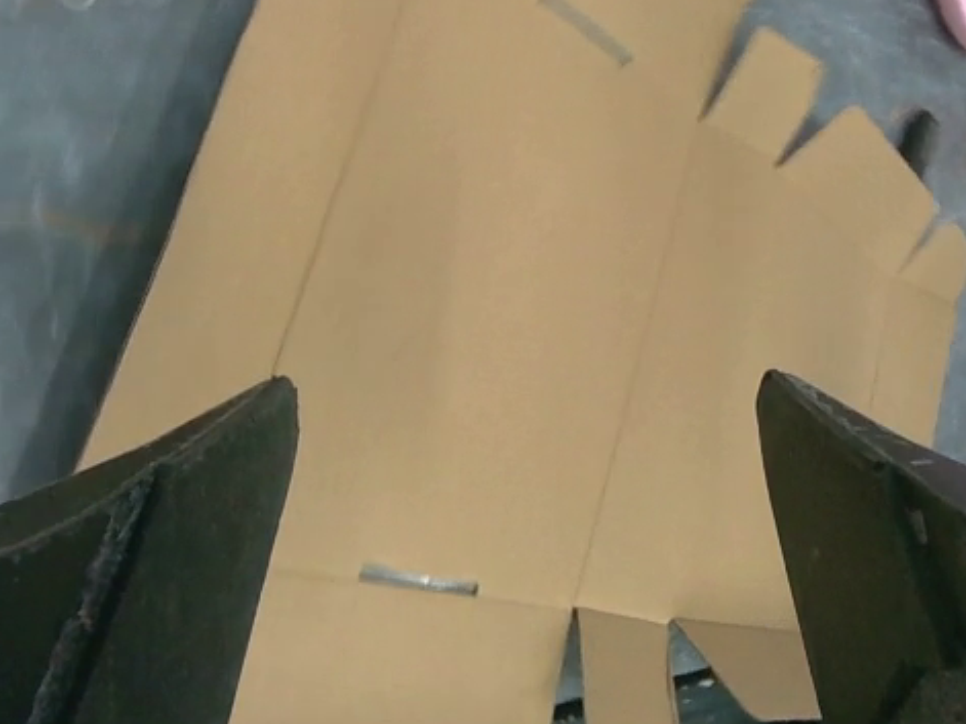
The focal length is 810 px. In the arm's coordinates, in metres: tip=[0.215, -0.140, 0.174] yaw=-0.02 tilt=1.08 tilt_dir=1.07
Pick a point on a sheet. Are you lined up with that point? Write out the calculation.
Sheet: pixel (485, 275)
Going straight down, the gripper lands at: (229, 362)
Offset right in the image ≈ 0.107 m
Offset up in the image ≈ 0.032 m
Image right, in the arm's axes = (cos(yaw), sin(yaw)) = (cos(-0.02), sin(-0.02)) = (1.000, -0.020)
Image up, in the arm's axes = (-sin(yaw), cos(yaw)) = (0.020, 1.000)
Move = offset right * image right + offset up * image up = 0.107 * (1.000, -0.020) + 0.032 * (0.020, 1.000) = (0.108, 0.030) m
New position = tip + move = (0.215, -0.140) + (0.108, 0.030) = (0.323, -0.110) m
Length of the move = sqrt(0.108^2 + 0.030^2) = 0.112 m
Lined up (within 0.02 m)? 0.112 >= 0.02, so no
